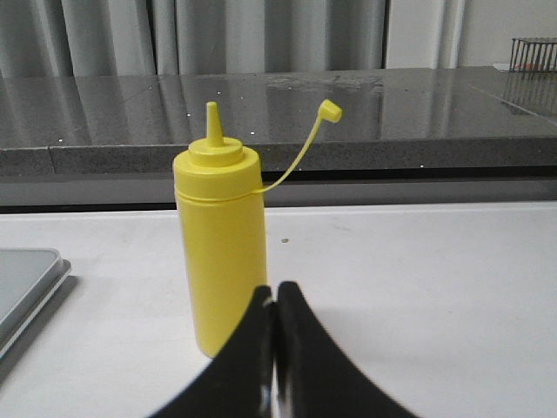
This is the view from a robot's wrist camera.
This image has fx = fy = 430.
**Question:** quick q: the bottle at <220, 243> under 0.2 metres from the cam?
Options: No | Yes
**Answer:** No

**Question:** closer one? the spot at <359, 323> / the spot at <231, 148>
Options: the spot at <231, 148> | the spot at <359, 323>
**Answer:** the spot at <231, 148>

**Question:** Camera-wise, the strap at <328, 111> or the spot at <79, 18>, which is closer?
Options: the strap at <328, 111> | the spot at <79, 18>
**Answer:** the strap at <328, 111>

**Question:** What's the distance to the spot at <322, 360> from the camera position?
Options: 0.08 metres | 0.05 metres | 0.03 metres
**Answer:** 0.08 metres

